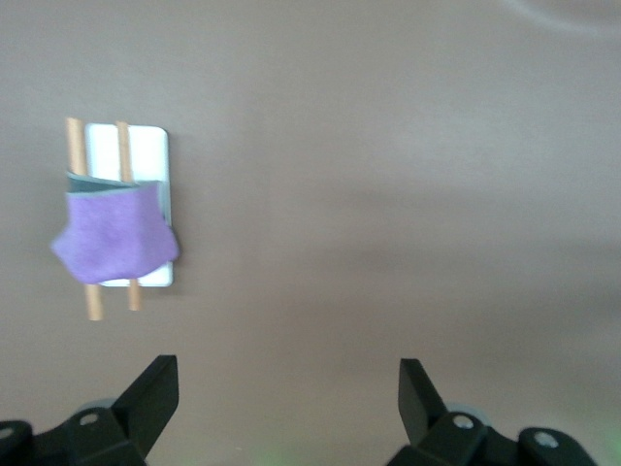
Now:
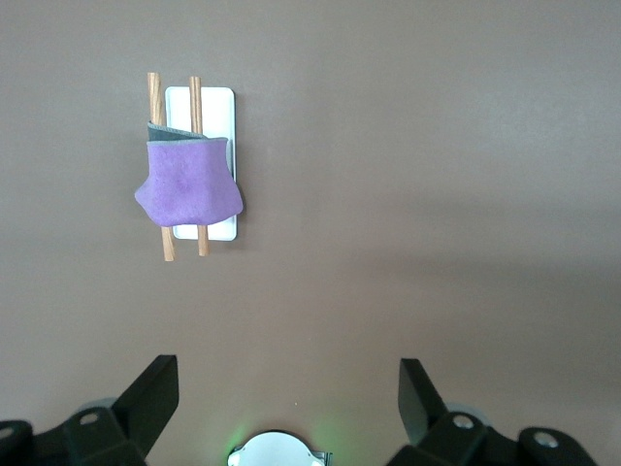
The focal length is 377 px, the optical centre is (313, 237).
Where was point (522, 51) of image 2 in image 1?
[448, 102]
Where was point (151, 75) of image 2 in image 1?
[72, 121]
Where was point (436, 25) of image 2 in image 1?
[370, 74]
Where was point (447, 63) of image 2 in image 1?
[382, 110]
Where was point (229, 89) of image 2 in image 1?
[161, 129]
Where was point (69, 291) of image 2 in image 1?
out of view
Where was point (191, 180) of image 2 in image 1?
[120, 232]
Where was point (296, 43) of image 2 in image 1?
[232, 83]
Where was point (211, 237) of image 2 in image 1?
[143, 284]
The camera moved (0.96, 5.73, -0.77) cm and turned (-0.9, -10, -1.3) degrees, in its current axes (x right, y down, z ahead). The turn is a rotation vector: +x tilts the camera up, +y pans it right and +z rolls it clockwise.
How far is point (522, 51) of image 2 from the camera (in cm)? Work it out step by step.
Match in image 1: (448, 102)
Lens distortion: small
With the camera's turn undone = (448, 102) rotated by (0.9, 10, 1.3) degrees = (533, 88)
Shift in y = 88 − 51 = 37 px
Pixels from centre = 88 − 237 = -149 px
Depth = (focal length × move down − pixels from centre × move ahead) ÷ shift = (377 × 5.73 − (-149) × (-0.77)) ÷ 37 = (2160.21 − 114.73) ÷ 37 = 2045.48 ÷ 37 = 55.3 cm
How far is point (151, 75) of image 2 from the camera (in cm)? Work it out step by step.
Match in image 1: (72, 121)
Lens distortion: small
With the camera's turn undone = (72, 121) rotated by (0.9, 10, 1.3) degrees = (158, 121)
Shift in y = 121 − 75 = 46 px
Pixels from centre = 121 − 237 = -116 px
Depth = (focal length × move down − pixels from centre × move ahead) ÷ shift = (377 × 5.73 − (-116) × (-0.77)) ÷ 46 = (2160.21 − 89.32) ÷ 46 = 2070.89 ÷ 46 = 45.0 cm
